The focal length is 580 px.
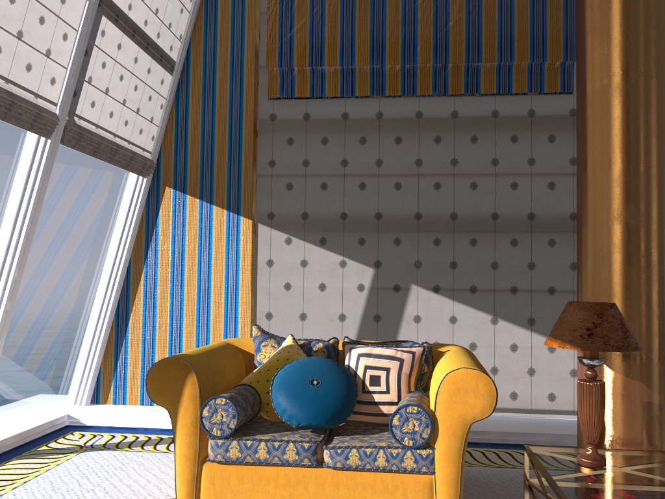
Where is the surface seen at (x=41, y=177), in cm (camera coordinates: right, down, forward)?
(-200, -52, 381)

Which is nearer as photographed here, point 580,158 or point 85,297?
point 580,158

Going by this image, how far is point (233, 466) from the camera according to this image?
301 cm

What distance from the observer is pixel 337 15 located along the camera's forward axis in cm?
507

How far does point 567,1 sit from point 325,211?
2.71m

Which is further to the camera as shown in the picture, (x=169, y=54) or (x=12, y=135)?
(x=12, y=135)

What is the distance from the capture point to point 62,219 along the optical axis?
2684 centimetres

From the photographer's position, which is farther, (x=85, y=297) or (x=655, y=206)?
(x=85, y=297)

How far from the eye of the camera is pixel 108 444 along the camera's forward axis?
4.29 m

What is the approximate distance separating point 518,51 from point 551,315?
2259 millimetres

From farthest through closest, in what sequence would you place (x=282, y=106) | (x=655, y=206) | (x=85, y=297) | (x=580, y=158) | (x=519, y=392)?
(x=85, y=297)
(x=282, y=106)
(x=519, y=392)
(x=580, y=158)
(x=655, y=206)

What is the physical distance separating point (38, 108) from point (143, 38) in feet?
4.39

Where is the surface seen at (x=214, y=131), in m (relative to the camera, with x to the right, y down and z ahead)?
(-1.19, -1.13, 5.26)

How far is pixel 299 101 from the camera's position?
17.1 ft

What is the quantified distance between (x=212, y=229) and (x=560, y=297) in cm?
311

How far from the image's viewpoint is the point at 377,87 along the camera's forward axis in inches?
200

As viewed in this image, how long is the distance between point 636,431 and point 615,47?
211cm

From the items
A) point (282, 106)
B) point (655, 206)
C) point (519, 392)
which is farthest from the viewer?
point (282, 106)

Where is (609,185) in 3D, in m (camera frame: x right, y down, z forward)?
(1.47, -0.39, 3.21)

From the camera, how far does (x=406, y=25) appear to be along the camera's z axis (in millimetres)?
4998

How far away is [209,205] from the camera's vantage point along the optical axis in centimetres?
524

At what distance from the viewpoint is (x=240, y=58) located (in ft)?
17.3

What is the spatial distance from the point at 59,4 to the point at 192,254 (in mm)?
2296
